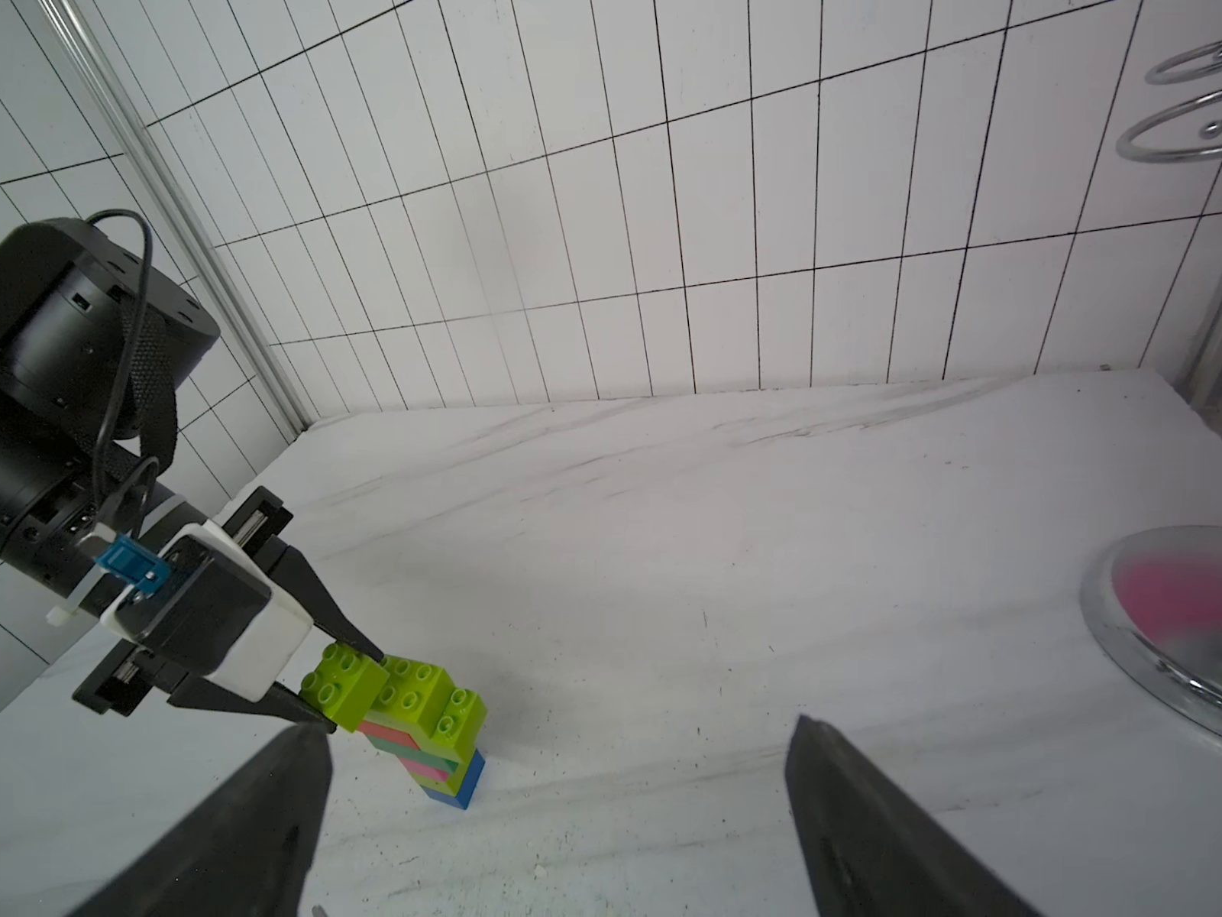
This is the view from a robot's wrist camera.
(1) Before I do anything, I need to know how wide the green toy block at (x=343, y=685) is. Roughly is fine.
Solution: 4 cm
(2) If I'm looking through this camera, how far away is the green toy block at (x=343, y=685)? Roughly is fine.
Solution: 27 cm
